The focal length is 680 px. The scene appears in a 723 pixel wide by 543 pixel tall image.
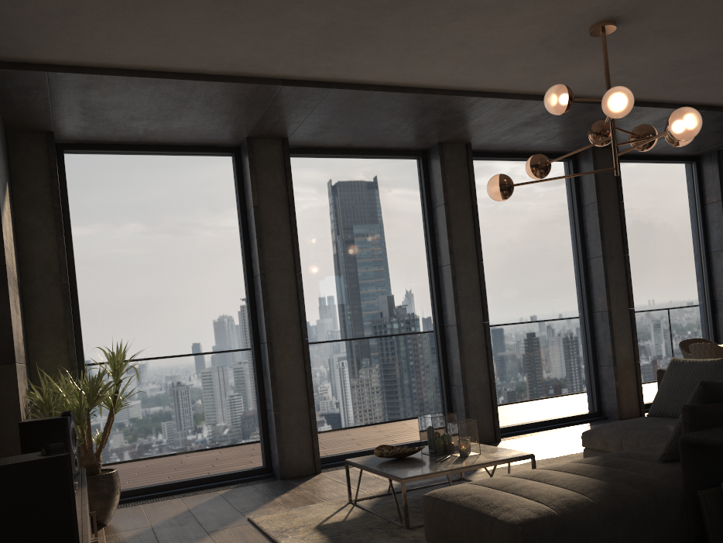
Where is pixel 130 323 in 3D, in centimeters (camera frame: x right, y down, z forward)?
(-196, 44, 583)

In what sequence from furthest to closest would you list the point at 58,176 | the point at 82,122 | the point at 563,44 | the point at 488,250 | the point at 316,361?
the point at 488,250 → the point at 316,361 → the point at 58,176 → the point at 82,122 → the point at 563,44

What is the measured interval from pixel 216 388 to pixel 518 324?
10.8ft

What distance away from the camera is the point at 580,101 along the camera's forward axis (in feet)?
20.1

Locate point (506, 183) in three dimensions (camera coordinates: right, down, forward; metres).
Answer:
(1.01, -0.60, 4.82)

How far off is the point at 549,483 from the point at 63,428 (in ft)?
8.25

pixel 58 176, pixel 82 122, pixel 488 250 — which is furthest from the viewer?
pixel 488 250

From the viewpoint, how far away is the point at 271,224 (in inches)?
242

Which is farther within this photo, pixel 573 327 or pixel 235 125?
pixel 573 327

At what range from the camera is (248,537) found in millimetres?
4042

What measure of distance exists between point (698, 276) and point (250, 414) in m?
5.79

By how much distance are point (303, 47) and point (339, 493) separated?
3.15 m

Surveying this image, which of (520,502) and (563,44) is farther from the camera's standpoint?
(563,44)

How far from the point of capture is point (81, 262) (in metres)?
5.76

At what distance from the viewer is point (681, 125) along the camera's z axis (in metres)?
3.95

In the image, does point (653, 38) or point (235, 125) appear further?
point (235, 125)

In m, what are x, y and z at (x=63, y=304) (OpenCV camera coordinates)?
(-2.34, 0.27, 5.41)

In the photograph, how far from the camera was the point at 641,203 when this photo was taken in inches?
322

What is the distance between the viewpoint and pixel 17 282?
494 centimetres

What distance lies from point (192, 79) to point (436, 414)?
2.84 metres

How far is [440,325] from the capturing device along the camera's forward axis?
6.91 meters

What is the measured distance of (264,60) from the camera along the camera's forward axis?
4.74 meters

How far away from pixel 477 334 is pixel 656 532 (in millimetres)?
4015
